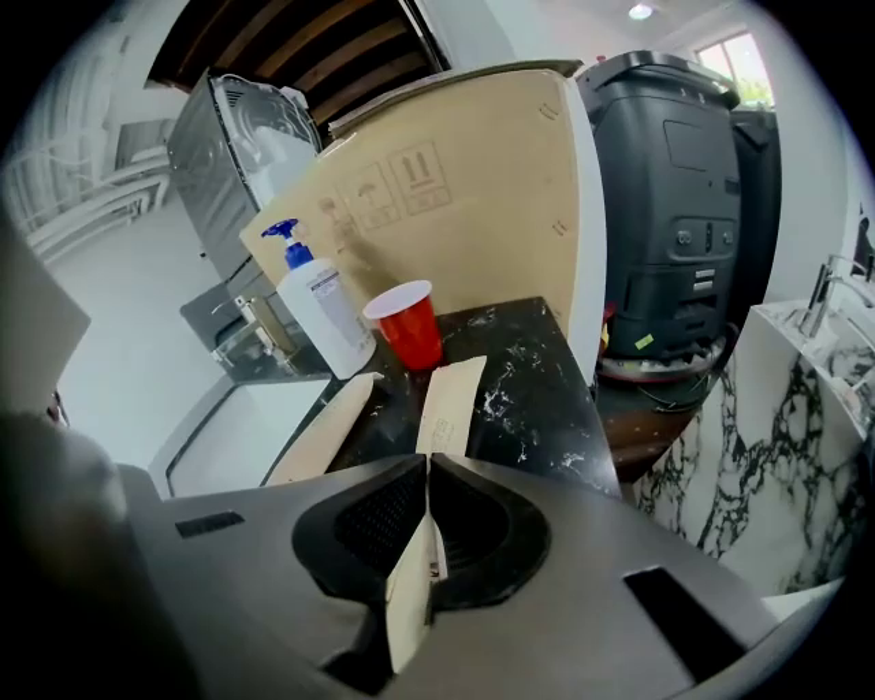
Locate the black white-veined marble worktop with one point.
column 533, row 369
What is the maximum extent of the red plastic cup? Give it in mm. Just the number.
94
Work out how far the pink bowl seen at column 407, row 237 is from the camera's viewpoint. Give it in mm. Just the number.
Not in this picture
